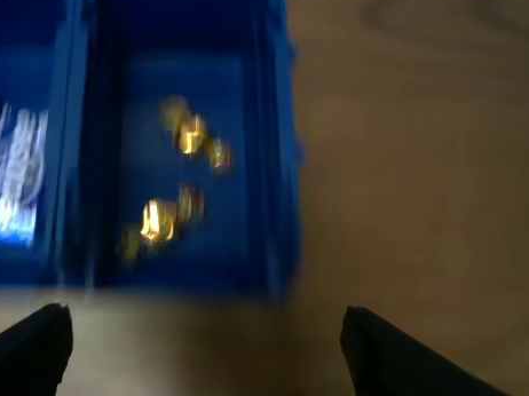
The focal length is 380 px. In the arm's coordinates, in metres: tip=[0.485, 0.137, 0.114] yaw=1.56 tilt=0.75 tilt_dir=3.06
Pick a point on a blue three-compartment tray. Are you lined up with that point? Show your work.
Blue three-compartment tray: at (81, 52)
Going straight down, the gripper lands at: (198, 299)
Error right in the image ~ -0.056 m
Error up in the image ~ 0.103 m
Image right, in the arm's axes = (cos(yaw), sin(yaw)) = (cos(1.56), sin(1.56)) = (0.011, 1.000)
Image up, in the arm's axes = (-sin(yaw), cos(yaw)) = (-1.000, 0.011)
Move = error right * image right + error up * image up = -0.056 * (0.011, 1.000) + 0.103 * (-1.000, 0.011) = (-0.104, -0.055) m
Target = tip + move = (0.485, 0.137) + (-0.104, -0.055) = (0.381, 0.082) m
Length of the move = sqrt((-0.104)**2 + (-0.055)**2) = 0.118 m
Lined up (within 0.02 m)? 0.118 >= 0.02, so no
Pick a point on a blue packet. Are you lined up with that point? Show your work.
Blue packet: at (10, 193)
Going straight down, the gripper lands at: (198, 299)
Error right in the image ~ -0.100 m
Error up in the image ~ 0.050 m
Image right, in the arm's axes = (cos(yaw), sin(yaw)) = (cos(1.56), sin(1.56)) = (0.011, 1.000)
Image up, in the arm's axes = (-sin(yaw), cos(yaw)) = (-1.000, 0.011)
Move = error right * image right + error up * image up = -0.100 * (0.011, 1.000) + 0.050 * (-1.000, 0.011) = (-0.051, -0.099) m
Target = tip + move = (0.485, 0.137) + (-0.051, -0.099) = (0.434, 0.038) m
Length of the move = sqrt((-0.051)**2 + (-0.099)**2) = 0.111 m
Lined up (within 0.02 m)? 0.111 >= 0.02, so no
